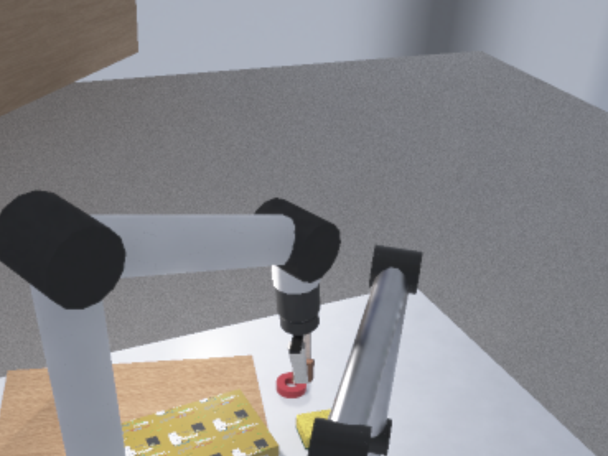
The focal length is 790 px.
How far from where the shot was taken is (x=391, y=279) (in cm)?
118.0

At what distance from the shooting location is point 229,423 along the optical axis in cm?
155.2

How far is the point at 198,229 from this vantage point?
918 mm

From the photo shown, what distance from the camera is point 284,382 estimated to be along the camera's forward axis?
1.734 m

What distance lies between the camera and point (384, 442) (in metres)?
1.412

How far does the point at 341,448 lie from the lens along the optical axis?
970 millimetres

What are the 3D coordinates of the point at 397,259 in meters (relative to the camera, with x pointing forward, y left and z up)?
(1.201, -0.144, -0.049)

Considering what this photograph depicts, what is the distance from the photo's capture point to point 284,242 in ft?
3.411

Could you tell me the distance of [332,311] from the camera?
6.640 ft

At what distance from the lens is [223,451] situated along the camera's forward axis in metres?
1.483
